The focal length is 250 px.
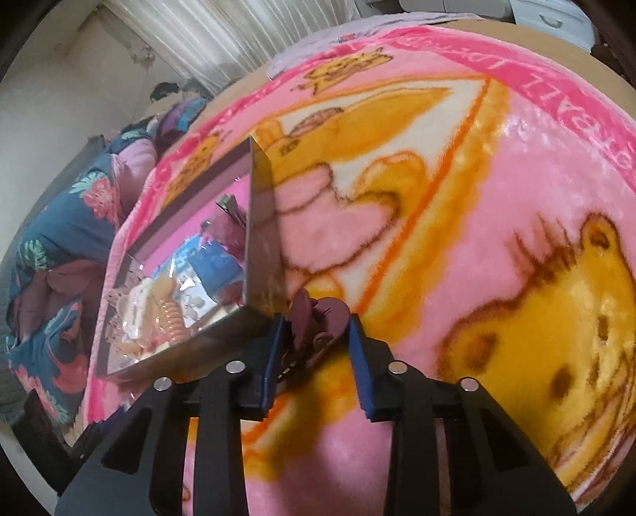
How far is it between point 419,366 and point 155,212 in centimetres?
56.7

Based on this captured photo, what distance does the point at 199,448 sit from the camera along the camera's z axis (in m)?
0.041

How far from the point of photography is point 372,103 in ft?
0.771

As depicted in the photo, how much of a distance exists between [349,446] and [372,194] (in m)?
0.157

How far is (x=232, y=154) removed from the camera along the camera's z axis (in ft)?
0.873

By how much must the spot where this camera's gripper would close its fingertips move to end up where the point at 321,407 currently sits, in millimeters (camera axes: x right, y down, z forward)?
(2, 37, -23)

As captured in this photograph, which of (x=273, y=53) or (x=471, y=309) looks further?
(x=273, y=53)

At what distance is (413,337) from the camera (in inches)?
4.13

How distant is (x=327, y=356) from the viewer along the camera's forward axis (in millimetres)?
120

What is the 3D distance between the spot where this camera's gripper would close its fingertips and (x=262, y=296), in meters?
0.034

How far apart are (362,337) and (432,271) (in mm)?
54

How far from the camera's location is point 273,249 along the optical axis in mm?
168

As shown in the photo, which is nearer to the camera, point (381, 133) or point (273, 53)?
point (381, 133)

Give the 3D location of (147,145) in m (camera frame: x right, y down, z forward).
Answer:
(-0.780, -0.539, 0.840)

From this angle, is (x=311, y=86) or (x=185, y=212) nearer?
(x=185, y=212)

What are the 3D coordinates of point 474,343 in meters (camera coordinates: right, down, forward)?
(0.071, 0.037, 0.088)

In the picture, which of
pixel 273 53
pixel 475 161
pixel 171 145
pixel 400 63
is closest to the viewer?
pixel 475 161

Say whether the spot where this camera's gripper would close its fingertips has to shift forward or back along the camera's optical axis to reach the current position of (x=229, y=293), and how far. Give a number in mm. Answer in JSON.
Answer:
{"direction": "forward", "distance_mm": 43}

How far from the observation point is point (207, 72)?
1777 millimetres

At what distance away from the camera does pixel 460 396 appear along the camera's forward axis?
0.059 m

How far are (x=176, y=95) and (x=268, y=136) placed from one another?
2254 millimetres

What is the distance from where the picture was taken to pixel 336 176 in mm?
197

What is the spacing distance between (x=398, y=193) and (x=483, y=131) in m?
0.099

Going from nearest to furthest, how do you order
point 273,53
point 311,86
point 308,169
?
point 308,169
point 311,86
point 273,53

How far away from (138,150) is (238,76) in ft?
6.166

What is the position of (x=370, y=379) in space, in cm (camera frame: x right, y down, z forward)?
(1.8, 3.9, 7.2)

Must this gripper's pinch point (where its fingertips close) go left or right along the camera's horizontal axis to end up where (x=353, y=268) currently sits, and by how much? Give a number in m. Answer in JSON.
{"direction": "right", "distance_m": 0.021}
